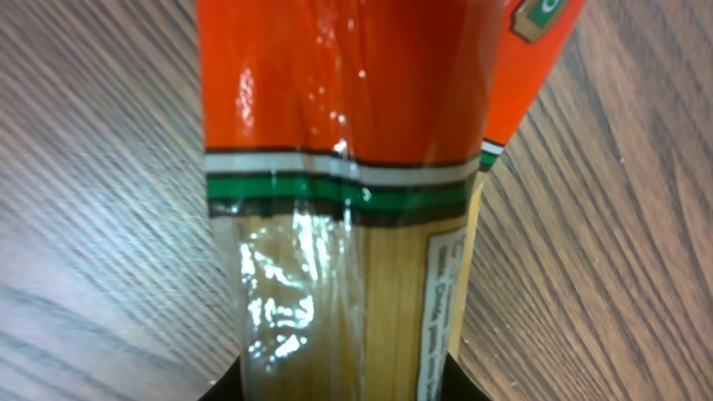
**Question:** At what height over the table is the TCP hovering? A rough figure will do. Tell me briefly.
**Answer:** The tips are 0.02 meters up.

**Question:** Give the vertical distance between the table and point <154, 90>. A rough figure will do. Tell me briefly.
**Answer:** It's 0.00 meters up.

